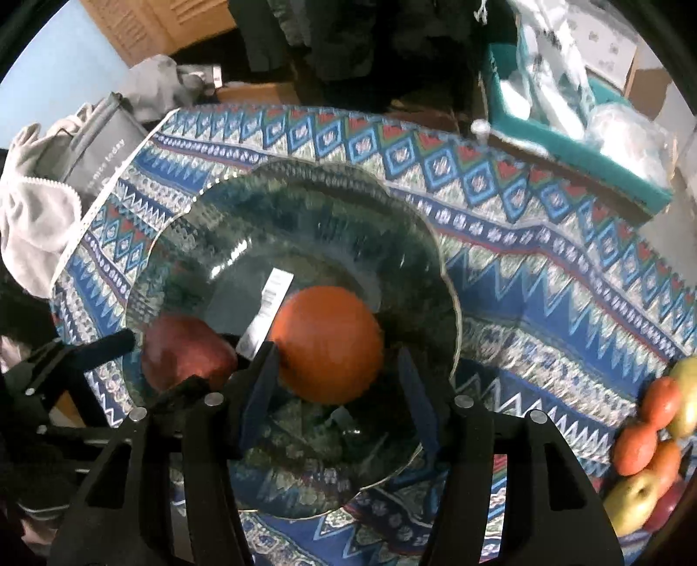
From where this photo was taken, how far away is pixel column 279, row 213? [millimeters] 216
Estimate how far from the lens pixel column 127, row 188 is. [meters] 0.291
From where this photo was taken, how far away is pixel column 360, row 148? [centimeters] 22.1
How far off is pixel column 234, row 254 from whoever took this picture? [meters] 0.227
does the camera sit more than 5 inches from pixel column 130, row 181 Yes.
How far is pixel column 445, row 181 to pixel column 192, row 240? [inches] 8.9
